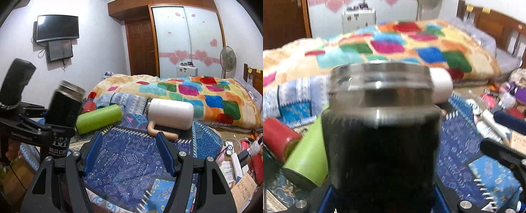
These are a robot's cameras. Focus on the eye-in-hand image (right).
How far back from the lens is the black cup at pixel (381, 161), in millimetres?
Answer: 72 millimetres.
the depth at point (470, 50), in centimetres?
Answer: 89 centimetres.
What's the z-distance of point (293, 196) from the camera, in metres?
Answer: 0.19 metres.
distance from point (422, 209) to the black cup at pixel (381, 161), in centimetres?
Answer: 4 centimetres.
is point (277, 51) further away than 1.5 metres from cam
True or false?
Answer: False.
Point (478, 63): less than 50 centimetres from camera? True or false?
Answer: False.
